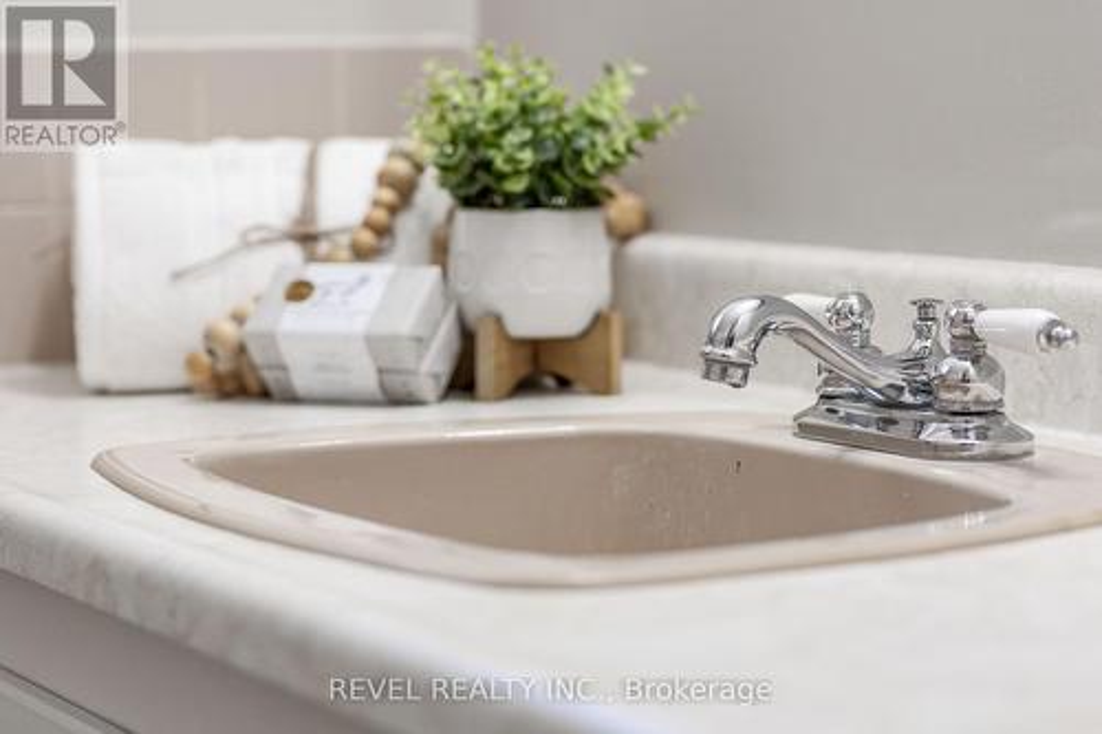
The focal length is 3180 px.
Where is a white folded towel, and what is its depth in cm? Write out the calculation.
Pixel: (166, 239)
Edges: (80, 378), (252, 142)
Apparent size = √((252 - 80)² + (378 - 142)²) = 292 px
Physical size ≈ 18.7 cm
Depth = focal length · physical size / apparent size = 3180 · 18.7 / 292 = 203.7 cm
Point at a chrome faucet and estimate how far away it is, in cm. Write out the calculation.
Pixel: (900, 380)
Edges: (706, 344), (1072, 344)
Apparent size = 1072 - 706 = 366 px
Physical size ≈ 19.6 cm
Depth = focal length · physical size / apparent size = 3180 · 19.6 / 366 = 170.3 cm
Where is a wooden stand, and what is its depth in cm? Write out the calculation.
Pixel: (547, 358)
Edges: (457, 373), (622, 351)
Apparent size = √((622 - 457)² + (373 - 351)²) = 166 px
Physical size ≈ 10.4 cm
Depth = focal length · physical size / apparent size = 3180 · 10.4 / 166 = 199.2 cm
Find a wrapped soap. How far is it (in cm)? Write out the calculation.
Pixel: (355, 333)
Edges: (245, 331), (459, 336)
Apparent size = √((459 - 245)² + (336 - 331)²) = 214 px
Physical size ≈ 13.1 cm
Depth = focal length · physical size / apparent size = 3180 · 13.1 / 214 = 194.7 cm
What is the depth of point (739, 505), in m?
1.78
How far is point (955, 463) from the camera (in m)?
1.67
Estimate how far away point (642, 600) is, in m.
1.43
